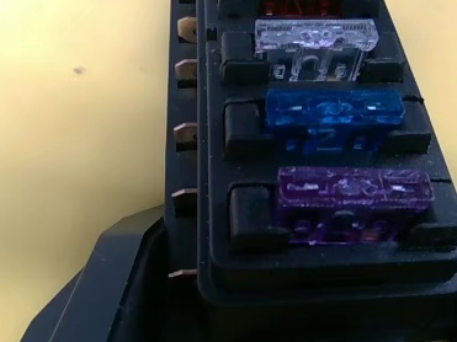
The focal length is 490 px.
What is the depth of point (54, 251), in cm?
9.6
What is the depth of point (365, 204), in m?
0.064
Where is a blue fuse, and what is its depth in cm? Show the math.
Pixel: (322, 121)
Edges: (266, 121), (401, 122)
Size in the image = sqrt((401 - 266)^2 + (122 - 121)^2) = 135 px
Physical size: about 2.2 cm
Distance from the camera = focal length * physical size / size in the image = 490 * 2.2 / 135 = 8.0 cm
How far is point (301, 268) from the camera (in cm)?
6.6
